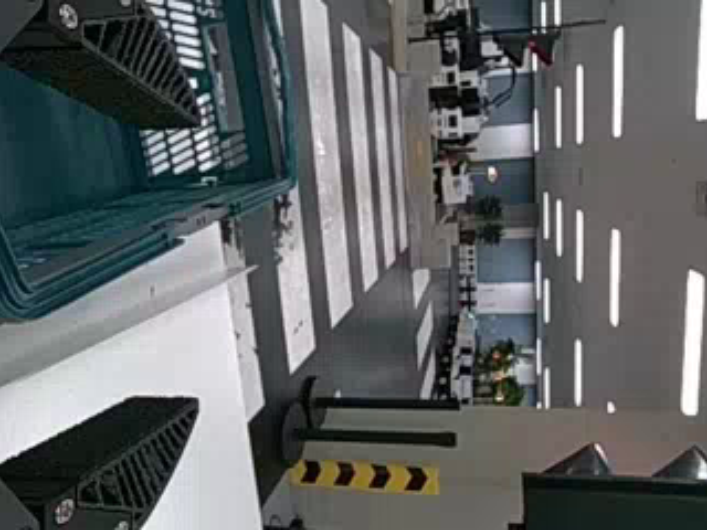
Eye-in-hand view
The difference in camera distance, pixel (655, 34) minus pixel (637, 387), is -74 centimetres.
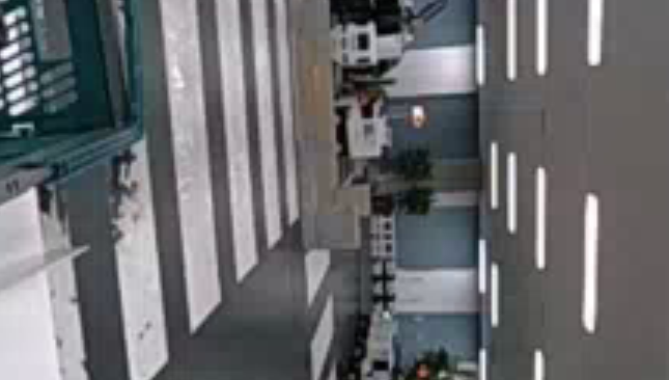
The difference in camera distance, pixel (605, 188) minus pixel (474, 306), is -602 centimetres.
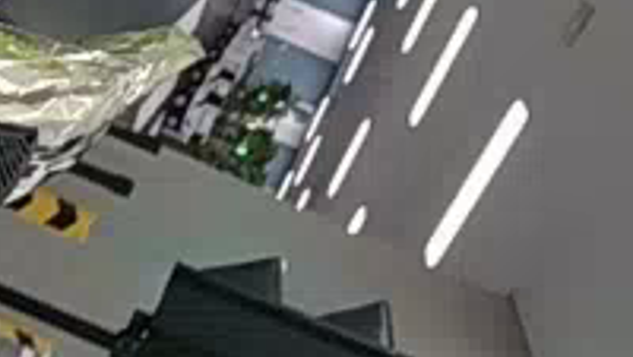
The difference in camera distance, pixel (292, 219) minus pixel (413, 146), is -311 centimetres.
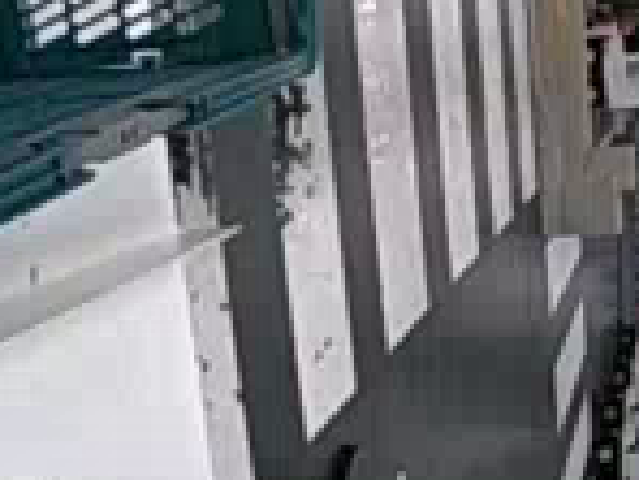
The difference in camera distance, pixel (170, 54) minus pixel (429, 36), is -342 centimetres.
